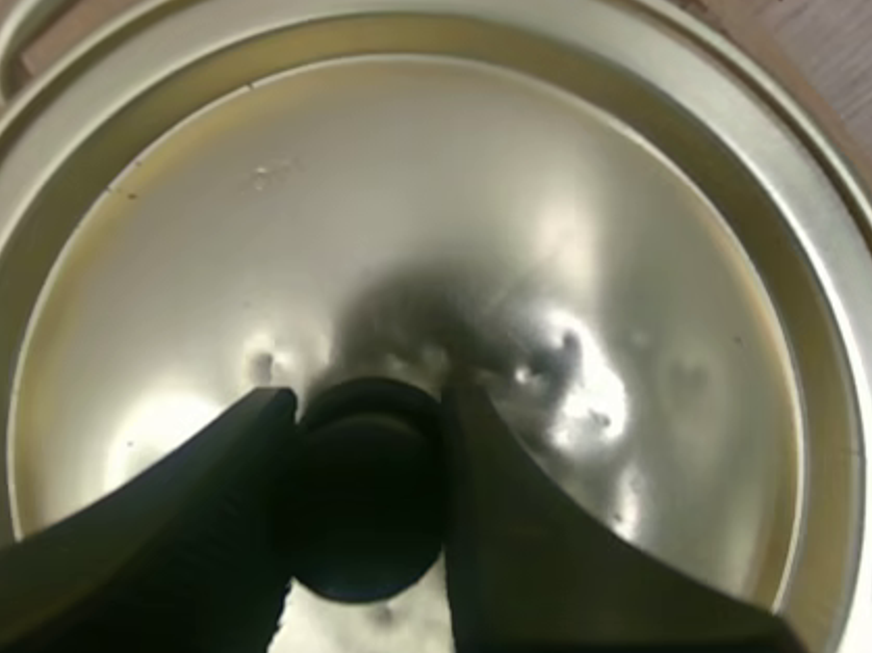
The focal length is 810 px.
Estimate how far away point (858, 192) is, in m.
0.127
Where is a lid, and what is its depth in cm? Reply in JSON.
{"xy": [608, 279], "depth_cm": 13.8}
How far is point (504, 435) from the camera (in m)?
0.105
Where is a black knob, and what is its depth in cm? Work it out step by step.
Pixel: (363, 508)
Edge pixels: (358, 379), (358, 602)
Size in the image = 602 − 379 = 223 px
Actual size ≈ 3.2 cm
Depth = focal length × actual size / size in the image = 810 × 3.2 / 223 = 11.6 cm
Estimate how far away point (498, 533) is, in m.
0.075
